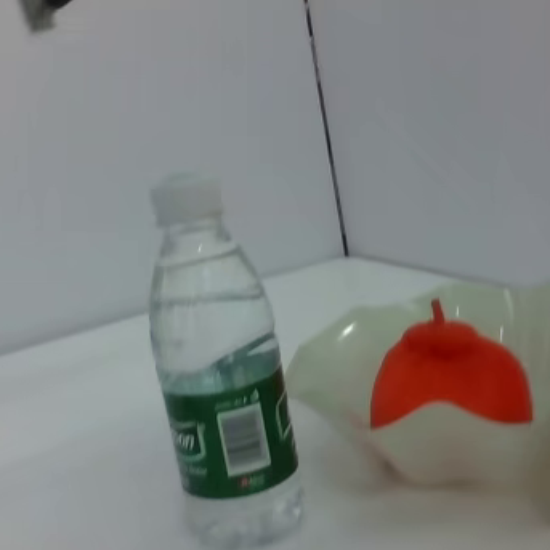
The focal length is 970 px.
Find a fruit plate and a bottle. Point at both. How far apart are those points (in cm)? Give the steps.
Fruit plate: at (438, 448), depth: about 45.9 cm
Bottle: at (214, 339), depth: about 44.3 cm
Offset in the image plane: about 11.7 cm
Depth offset = 45.9 - 44.3 = 1.6 cm
Total distance = sqrt(offset in the image plane^2 + depth offset^2) = sqrt(11.7^2 + 1.6^2) = 11.8 cm
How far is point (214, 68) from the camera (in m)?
0.960
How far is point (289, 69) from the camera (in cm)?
99.3
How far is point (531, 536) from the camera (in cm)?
43.8
